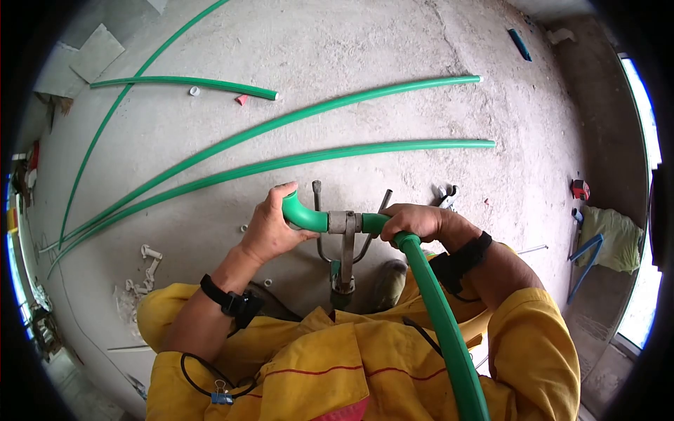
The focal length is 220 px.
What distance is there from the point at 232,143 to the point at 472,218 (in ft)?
2.484

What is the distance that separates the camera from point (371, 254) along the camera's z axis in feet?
1.962

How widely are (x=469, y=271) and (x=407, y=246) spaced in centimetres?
11.0

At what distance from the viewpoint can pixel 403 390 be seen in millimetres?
144

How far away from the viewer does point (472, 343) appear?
0.295 meters

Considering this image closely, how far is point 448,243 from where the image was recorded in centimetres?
30.8

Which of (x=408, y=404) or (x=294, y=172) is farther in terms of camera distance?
(x=294, y=172)

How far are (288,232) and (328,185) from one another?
255mm

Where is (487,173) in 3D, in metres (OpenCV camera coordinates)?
(0.500, -0.148, 0.582)

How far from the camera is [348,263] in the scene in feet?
1.226

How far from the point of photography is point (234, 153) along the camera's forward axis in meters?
0.522

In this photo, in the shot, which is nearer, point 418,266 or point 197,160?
point 418,266

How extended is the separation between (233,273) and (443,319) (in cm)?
28.3

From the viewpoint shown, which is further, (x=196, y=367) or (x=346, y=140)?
(x=346, y=140)

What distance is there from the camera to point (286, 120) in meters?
0.524

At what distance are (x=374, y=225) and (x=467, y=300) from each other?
211 millimetres

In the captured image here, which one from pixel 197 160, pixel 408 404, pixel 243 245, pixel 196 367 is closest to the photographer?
pixel 408 404

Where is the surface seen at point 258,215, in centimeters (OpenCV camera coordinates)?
(-11.6, -0.2, 30.8)

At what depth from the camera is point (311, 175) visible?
551 mm

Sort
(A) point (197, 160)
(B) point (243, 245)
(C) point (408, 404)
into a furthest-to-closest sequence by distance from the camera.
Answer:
1. (A) point (197, 160)
2. (B) point (243, 245)
3. (C) point (408, 404)

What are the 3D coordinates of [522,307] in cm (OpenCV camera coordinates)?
(23.5, 11.3, 17.8)

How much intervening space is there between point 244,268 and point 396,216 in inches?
9.51

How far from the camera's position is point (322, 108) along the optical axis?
0.522 m
